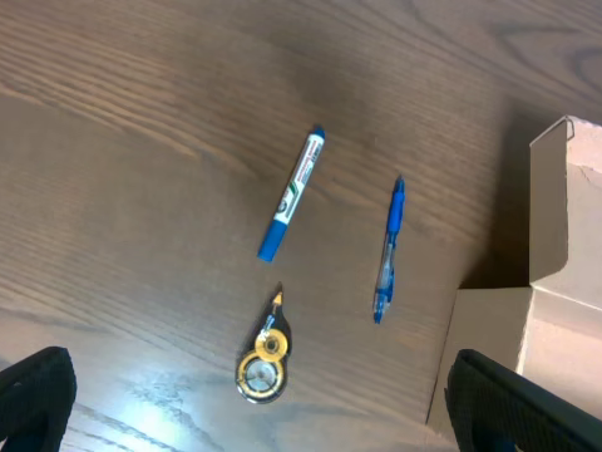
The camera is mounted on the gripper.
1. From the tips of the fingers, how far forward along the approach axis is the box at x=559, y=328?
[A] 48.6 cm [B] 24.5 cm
B
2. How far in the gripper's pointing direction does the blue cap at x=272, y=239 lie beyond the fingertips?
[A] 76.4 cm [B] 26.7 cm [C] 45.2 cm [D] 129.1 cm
B
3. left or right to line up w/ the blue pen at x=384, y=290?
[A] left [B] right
B
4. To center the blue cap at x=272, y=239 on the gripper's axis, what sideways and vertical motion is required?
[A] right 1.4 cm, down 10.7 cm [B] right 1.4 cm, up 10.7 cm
A
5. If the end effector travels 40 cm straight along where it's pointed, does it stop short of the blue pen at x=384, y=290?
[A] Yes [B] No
B
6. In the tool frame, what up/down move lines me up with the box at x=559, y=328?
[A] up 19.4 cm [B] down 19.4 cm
B
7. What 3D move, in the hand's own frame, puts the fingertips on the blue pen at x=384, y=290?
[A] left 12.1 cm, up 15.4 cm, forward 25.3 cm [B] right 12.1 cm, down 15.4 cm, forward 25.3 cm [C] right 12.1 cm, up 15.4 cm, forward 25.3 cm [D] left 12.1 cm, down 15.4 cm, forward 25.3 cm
B
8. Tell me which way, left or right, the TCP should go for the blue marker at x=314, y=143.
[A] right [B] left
A
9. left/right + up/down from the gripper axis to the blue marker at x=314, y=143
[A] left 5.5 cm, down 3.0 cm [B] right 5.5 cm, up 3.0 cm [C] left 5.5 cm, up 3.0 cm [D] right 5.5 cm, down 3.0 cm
D
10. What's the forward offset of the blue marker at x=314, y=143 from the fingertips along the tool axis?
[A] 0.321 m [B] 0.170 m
A
